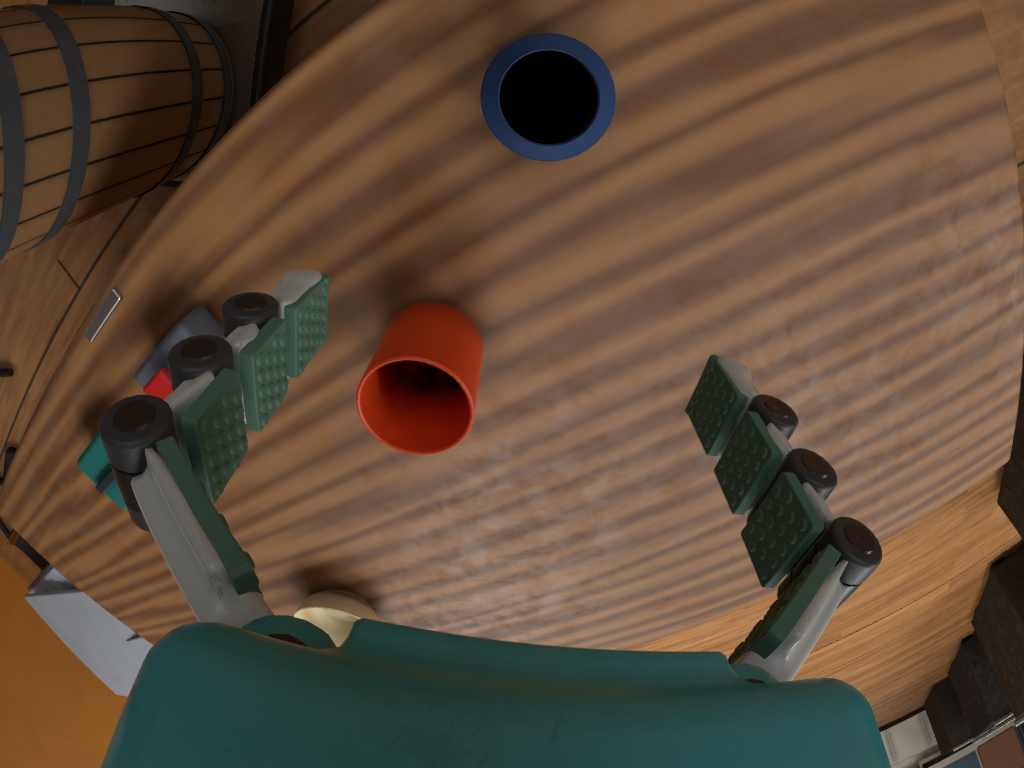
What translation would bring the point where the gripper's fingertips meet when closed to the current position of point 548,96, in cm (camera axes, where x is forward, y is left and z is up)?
(18.0, -2.4, 19.9)

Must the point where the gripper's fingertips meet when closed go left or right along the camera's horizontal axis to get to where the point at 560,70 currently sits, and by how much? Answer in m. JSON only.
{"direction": "right", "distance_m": 0.033}

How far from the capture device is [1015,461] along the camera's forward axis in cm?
133.0

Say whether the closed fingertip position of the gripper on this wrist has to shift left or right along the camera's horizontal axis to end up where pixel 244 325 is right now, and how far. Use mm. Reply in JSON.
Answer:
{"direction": "left", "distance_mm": 66}

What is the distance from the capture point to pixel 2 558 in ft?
7.432

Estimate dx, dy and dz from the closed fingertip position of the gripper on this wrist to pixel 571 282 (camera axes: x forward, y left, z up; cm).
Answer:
(26.6, -4.7, 7.3)

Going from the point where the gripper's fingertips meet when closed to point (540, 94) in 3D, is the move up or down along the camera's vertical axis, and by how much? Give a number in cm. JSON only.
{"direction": "up", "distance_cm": 20.0}

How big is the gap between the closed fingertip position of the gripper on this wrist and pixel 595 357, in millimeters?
314

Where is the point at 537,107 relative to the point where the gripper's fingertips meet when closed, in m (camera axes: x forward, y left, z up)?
(0.185, -0.016, 0.192)

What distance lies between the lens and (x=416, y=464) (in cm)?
53.1

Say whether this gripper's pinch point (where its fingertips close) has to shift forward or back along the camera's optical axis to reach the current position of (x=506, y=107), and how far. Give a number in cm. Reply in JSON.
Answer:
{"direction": "forward", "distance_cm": 18.6}

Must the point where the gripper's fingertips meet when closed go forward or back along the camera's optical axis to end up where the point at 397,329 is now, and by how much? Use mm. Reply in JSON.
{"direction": "forward", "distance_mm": 240}

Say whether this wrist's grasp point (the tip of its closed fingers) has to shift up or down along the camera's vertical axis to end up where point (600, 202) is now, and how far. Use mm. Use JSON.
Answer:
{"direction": "up", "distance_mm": 131}

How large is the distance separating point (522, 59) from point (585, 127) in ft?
0.227

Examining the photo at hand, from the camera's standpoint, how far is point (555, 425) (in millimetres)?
497

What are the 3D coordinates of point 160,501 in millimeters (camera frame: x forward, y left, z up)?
(66, 56, -19)

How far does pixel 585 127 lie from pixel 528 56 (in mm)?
68

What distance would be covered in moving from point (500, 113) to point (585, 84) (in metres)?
0.108

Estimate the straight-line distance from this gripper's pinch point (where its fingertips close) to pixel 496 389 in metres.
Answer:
0.327

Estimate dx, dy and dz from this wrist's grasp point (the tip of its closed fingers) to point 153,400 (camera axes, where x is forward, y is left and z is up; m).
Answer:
(-0.073, 0.068, -0.015)
